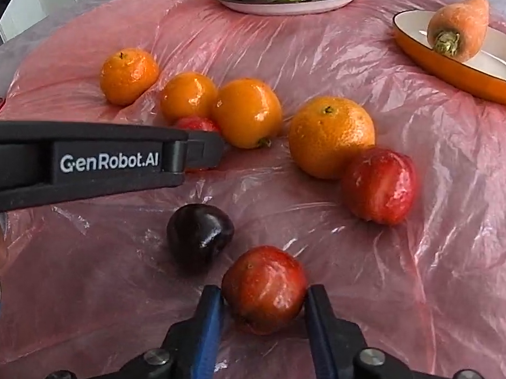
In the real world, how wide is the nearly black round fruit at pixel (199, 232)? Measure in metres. 0.026 m
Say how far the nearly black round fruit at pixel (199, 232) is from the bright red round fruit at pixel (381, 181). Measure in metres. 0.076 m
